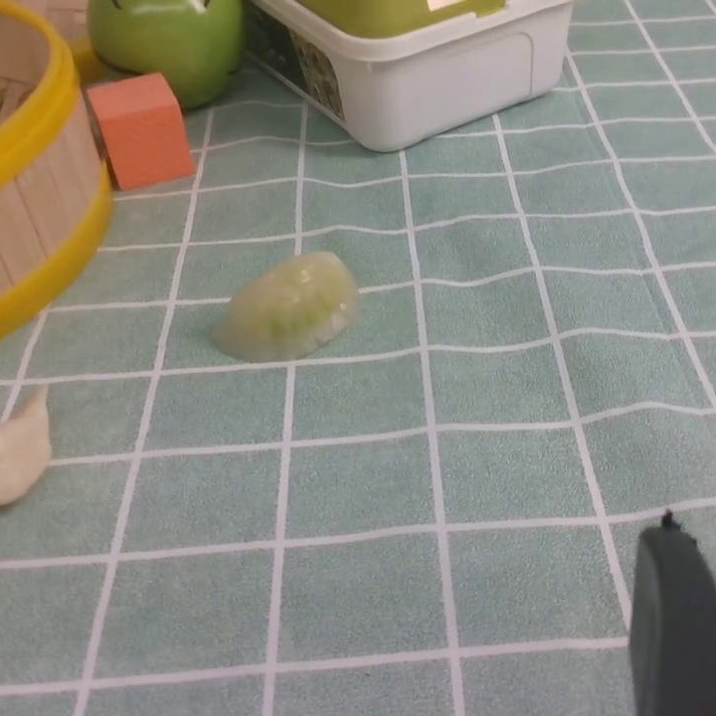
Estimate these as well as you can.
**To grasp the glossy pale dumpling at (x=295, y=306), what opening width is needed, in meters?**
0.032 meters

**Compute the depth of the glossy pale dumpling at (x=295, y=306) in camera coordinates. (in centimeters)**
31.8 centimeters

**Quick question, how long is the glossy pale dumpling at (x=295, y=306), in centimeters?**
5.4 centimeters

